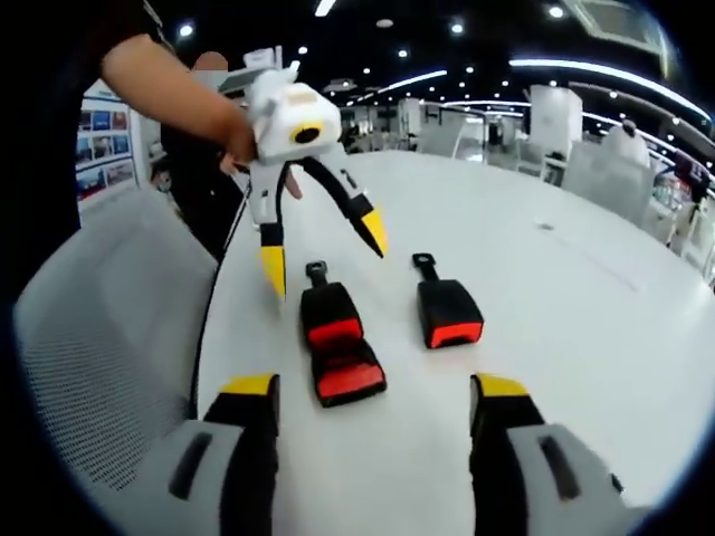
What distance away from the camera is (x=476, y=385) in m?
0.092

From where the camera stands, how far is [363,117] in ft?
17.530

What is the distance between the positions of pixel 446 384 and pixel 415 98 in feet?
22.189

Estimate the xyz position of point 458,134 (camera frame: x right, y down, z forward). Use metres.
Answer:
(0.610, -0.916, 1.265)

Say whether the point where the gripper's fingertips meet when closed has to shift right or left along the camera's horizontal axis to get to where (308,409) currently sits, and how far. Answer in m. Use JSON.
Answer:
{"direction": "left", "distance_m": 0.046}

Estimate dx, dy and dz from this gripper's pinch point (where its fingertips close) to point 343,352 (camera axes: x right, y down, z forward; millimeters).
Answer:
(-20, -6, 37)

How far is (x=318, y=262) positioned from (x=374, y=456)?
240 mm

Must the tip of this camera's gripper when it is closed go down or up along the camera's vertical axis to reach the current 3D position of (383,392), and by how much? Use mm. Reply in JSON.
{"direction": "down", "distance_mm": 27}

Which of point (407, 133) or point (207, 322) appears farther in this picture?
point (407, 133)

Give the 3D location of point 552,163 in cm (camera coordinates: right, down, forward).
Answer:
(253.6, -150.1, 218.0)

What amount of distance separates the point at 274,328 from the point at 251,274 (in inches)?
5.03

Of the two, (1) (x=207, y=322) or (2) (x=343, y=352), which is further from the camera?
(1) (x=207, y=322)

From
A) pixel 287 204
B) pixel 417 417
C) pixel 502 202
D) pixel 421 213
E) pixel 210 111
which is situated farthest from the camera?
pixel 287 204

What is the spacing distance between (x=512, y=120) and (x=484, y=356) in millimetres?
6587

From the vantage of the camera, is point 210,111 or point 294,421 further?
point 210,111

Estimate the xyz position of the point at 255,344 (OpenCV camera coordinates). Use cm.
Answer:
(-10.9, 7.0, 20.8)

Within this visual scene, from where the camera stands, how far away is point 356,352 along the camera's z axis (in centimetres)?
16.2

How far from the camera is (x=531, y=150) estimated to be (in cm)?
230.4

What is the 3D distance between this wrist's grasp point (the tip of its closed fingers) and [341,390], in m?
0.031

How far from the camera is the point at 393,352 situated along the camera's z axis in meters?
0.192

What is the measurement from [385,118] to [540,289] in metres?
6.595

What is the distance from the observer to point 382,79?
4.610 m

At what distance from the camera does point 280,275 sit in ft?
0.671

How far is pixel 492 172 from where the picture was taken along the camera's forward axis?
861 millimetres

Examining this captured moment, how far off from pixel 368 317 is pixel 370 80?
266.82 inches

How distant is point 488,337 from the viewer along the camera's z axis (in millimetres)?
190

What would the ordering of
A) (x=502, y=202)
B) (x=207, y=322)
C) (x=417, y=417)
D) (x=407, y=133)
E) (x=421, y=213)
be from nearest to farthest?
(x=417, y=417) < (x=207, y=322) < (x=421, y=213) < (x=502, y=202) < (x=407, y=133)
